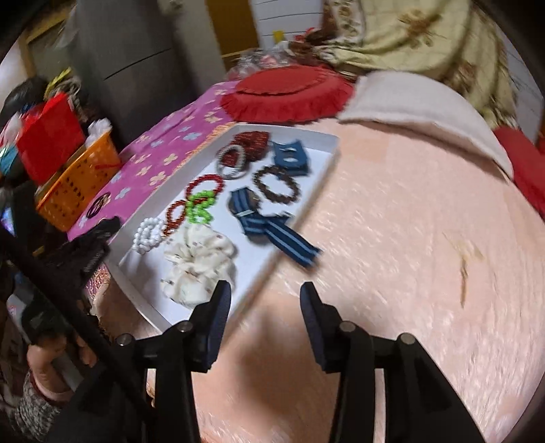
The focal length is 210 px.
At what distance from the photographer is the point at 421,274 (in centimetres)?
17.2

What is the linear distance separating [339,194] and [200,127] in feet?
1.38

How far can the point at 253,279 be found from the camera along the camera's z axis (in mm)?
177

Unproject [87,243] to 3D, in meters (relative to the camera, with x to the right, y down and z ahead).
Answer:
(-0.167, 0.010, 0.146)

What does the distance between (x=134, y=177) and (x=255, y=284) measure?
41.2 cm

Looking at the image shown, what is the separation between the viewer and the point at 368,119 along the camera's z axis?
0.33 m

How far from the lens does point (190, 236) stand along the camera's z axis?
20.7cm

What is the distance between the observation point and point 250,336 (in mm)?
173

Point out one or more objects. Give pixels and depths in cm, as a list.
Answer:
- striped strap [273, 235]: 19.3 cm

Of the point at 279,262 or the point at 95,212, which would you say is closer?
the point at 279,262

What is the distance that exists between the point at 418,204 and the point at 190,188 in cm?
33.5

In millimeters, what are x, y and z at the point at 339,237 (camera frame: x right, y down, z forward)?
(84, 5, 218)

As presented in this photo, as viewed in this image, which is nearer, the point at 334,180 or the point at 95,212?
the point at 334,180

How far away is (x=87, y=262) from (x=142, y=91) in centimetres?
131.7

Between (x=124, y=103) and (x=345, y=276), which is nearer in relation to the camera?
(x=345, y=276)

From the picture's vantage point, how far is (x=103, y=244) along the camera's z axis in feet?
0.47

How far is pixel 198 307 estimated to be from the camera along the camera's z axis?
0.298 ft

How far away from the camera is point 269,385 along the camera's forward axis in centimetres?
14.4
